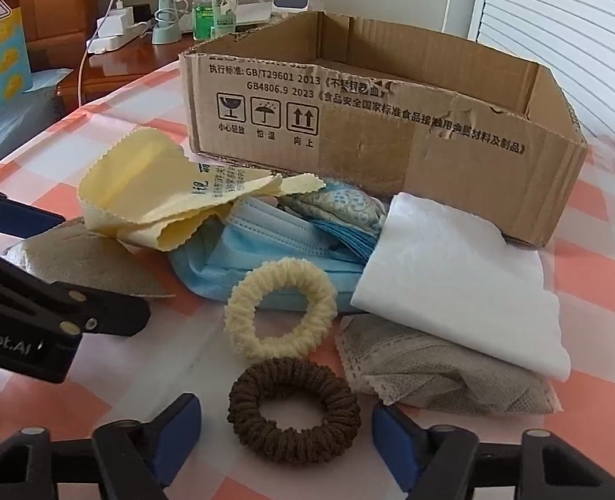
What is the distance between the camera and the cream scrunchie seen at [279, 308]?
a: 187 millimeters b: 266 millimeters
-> a
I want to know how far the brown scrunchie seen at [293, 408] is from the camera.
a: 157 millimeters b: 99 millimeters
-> a
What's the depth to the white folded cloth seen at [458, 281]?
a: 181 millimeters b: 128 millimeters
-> a
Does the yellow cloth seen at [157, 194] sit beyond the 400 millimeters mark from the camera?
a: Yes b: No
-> b
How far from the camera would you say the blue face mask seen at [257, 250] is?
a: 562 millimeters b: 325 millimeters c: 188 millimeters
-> c
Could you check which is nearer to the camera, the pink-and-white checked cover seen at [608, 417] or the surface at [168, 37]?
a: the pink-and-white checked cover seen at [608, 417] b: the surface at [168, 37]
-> a
